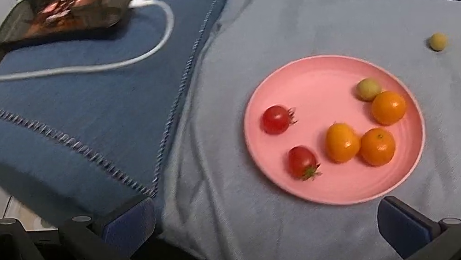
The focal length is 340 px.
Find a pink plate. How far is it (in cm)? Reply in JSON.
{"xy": [317, 87], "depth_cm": 41.4}
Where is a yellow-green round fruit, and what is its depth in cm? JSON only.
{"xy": [368, 89], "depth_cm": 39.1}
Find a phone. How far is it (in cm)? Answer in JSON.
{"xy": [92, 12], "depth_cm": 28.7}
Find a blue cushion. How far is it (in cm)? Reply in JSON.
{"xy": [76, 143], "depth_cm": 23.6}
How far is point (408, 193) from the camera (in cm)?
32.9
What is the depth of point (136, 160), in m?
0.29
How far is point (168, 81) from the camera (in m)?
0.36
